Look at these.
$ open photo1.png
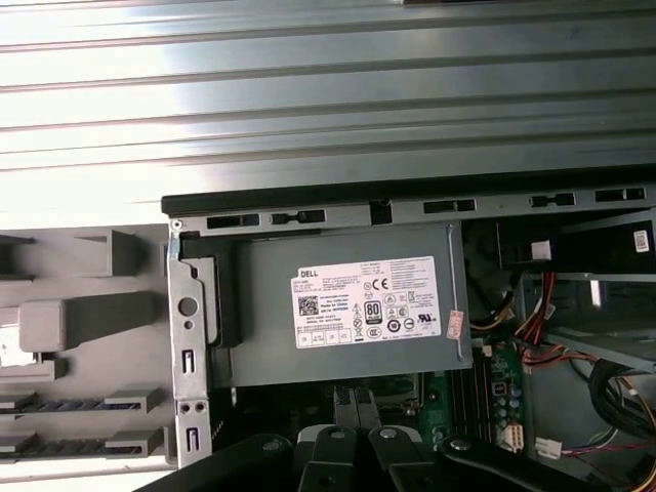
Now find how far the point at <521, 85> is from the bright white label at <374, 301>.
30.1 cm
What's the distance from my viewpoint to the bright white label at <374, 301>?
21.6 cm
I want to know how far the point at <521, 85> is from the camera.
38.8 cm
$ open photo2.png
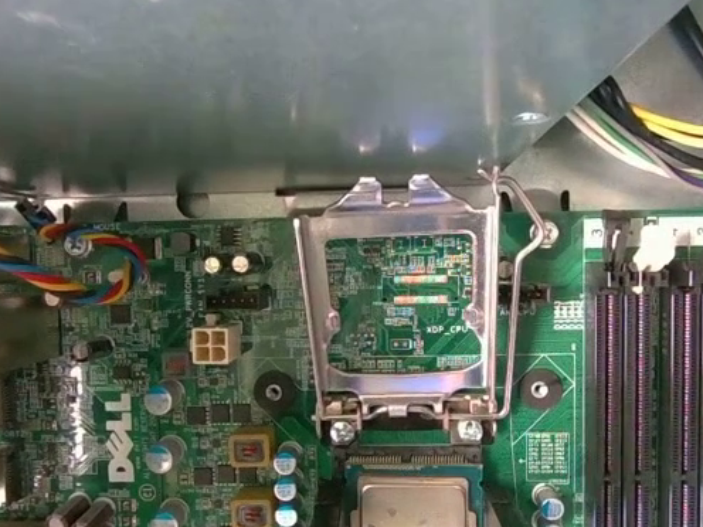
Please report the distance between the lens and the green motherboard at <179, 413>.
16.2 cm
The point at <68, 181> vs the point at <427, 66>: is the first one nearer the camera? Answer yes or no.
No
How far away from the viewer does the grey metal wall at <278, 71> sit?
6.6 cm
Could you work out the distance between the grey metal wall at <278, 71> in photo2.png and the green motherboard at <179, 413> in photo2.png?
12.3 cm
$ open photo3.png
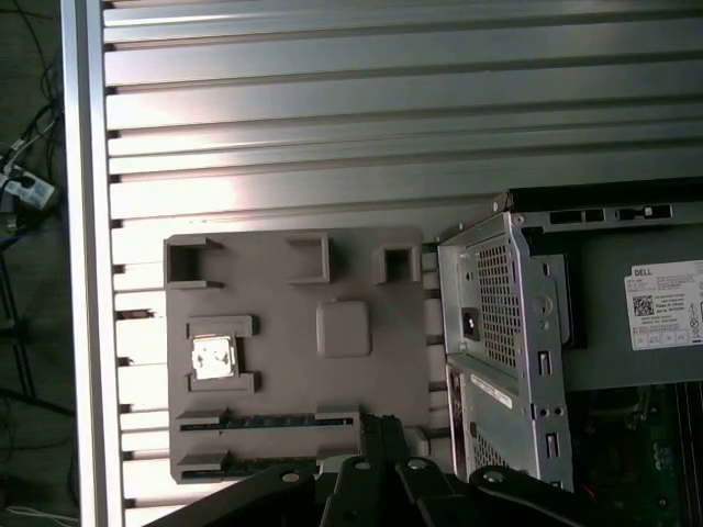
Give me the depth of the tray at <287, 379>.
36.5 cm
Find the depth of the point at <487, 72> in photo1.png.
38.8 cm
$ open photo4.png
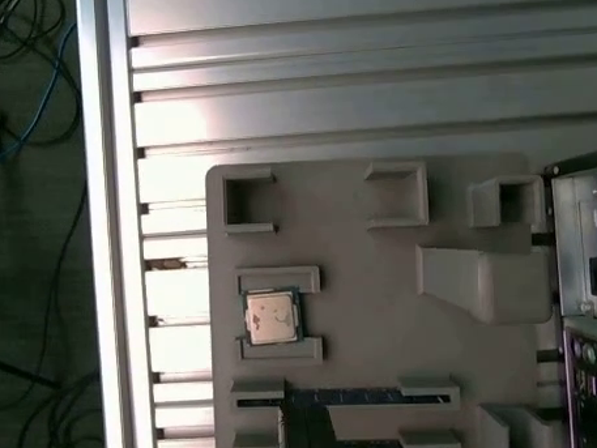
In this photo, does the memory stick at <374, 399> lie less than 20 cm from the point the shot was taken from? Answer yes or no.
No
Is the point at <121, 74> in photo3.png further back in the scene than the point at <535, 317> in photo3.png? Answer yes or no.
Yes
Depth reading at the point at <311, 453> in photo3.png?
36.1 cm
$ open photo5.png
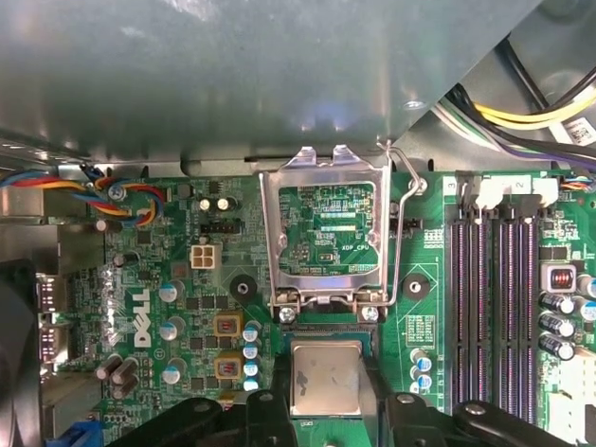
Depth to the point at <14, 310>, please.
10.9 cm
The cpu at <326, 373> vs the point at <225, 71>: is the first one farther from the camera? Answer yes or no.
Yes
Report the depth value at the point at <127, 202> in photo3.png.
37.8 cm
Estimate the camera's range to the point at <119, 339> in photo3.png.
37.1 cm
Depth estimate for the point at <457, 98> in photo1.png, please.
38.6 cm
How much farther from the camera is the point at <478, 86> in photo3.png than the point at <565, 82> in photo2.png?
31.7 cm
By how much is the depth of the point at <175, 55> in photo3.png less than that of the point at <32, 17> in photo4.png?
81.1 cm
